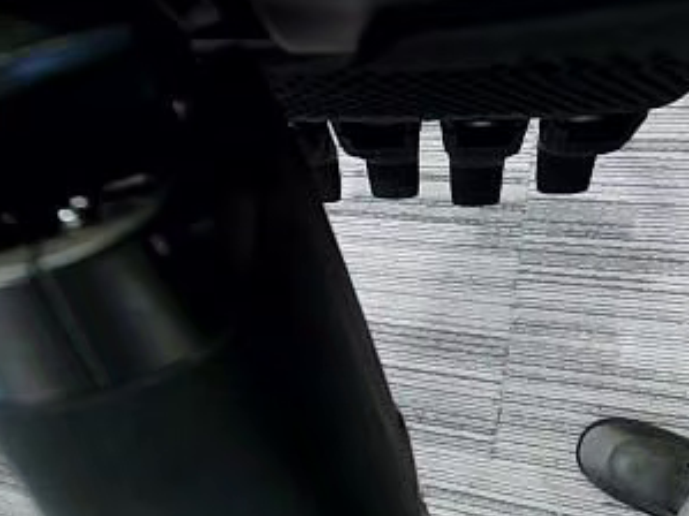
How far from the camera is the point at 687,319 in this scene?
55.2cm

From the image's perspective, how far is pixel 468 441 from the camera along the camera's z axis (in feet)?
2.01

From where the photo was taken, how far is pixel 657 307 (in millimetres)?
564

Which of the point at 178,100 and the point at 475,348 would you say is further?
the point at 475,348

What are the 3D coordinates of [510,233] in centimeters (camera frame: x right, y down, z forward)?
(15.3, -2.3, 63.3)

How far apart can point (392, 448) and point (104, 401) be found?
30 millimetres

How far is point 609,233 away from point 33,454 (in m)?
0.60

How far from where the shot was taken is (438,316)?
648mm

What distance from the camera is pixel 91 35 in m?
0.05

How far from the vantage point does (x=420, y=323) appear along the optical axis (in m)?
0.65

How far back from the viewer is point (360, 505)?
0.07 meters

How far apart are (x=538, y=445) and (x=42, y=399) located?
0.58 meters

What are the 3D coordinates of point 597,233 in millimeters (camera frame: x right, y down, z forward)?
(225, -22, 599)

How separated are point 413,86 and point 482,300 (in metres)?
0.57

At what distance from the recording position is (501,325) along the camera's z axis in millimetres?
620

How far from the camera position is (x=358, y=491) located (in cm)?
6.6

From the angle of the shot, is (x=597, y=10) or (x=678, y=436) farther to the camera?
(x=678, y=436)

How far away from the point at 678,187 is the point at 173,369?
60.6cm

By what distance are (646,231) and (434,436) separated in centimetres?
26.4

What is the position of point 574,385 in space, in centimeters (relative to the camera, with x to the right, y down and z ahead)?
(20.2, 11.1, 58.1)

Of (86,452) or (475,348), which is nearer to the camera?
(86,452)
